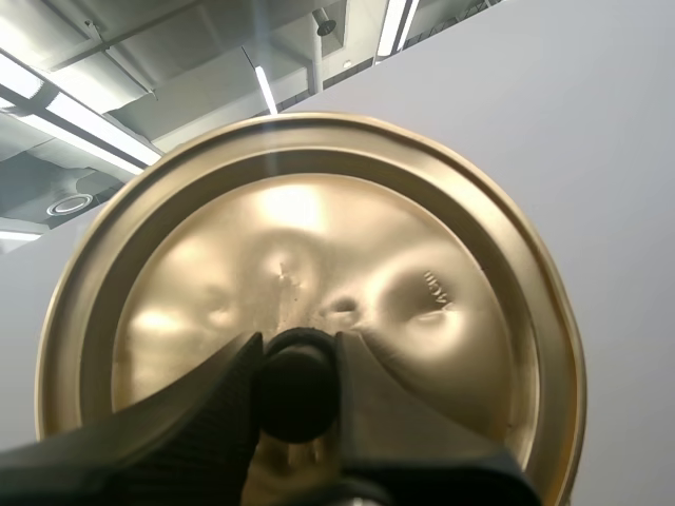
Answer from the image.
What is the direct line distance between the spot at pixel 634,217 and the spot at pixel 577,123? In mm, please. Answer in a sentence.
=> Between the spot at pixel 634,217 and the spot at pixel 577,123, the distance is 87 mm.
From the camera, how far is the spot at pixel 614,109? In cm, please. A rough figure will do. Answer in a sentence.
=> The distance between the lens and the spot at pixel 614,109 is 33 cm.
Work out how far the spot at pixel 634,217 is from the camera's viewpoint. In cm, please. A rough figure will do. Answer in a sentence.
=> The distance from the camera to the spot at pixel 634,217 is 32 cm.
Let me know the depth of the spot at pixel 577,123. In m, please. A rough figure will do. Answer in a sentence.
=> Seen from the camera, the spot at pixel 577,123 lies at a depth of 0.33 m.
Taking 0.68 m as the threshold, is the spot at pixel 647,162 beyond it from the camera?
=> no
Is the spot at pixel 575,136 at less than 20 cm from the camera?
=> no
